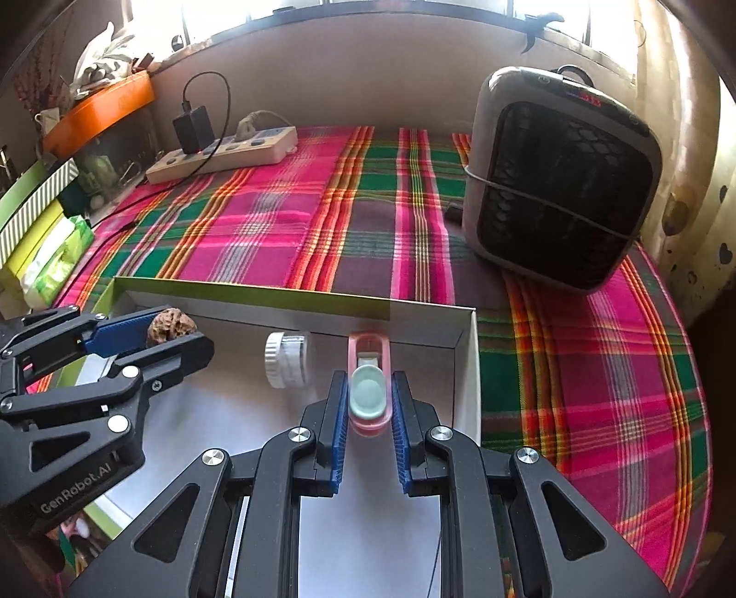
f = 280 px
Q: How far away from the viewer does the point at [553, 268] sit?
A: 5.8 inches
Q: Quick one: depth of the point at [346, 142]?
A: 12.9 inches
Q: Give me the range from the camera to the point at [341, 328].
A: 5.7 inches
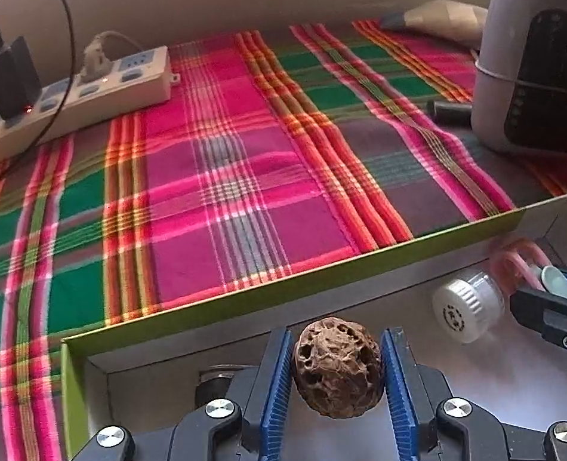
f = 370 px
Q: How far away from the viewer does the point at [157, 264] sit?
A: 7.0 inches
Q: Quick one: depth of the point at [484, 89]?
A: 7.6 inches
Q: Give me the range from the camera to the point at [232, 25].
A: 15.7 inches
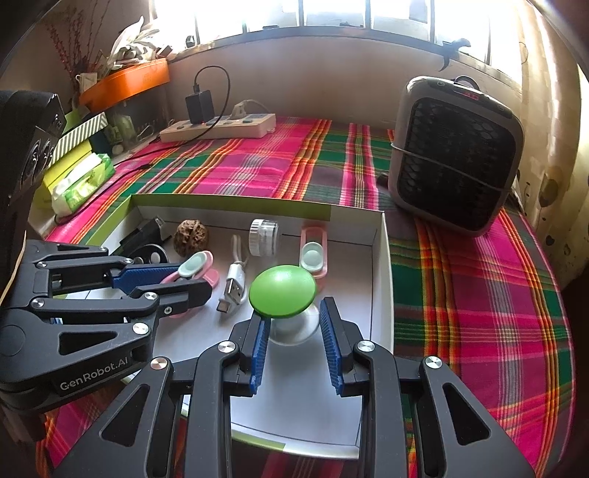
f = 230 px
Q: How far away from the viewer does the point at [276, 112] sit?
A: 17.9 inches
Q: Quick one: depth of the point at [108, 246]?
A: 6.6 inches
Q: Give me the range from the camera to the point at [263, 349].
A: 3.4 inches
